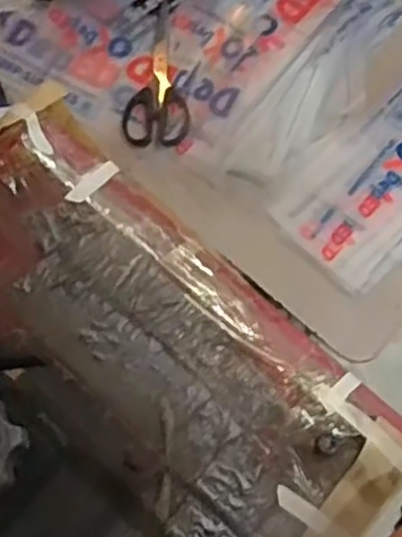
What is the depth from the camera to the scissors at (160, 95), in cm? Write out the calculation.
Edges: (169, 8), (124, 140)
Actual span parallel to the image plane: about 14.0 cm
Span in the image = sqrt((169 - 124)^2 + (140 - 8)^2) = 139 px
Focal length: about 720 px
Depth = focal length * actual span / span in the image = 720 * 14.0 / 139 = 72.5 cm
